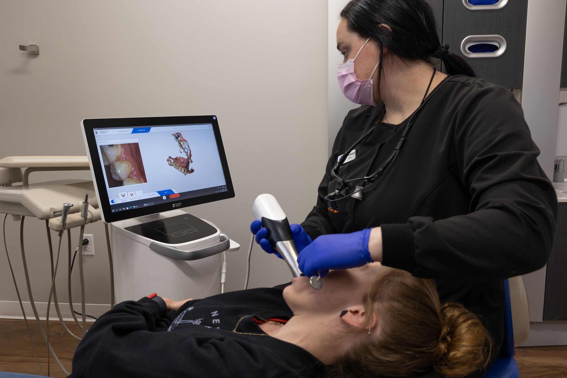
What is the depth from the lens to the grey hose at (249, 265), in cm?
130.6
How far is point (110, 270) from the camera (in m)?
1.716
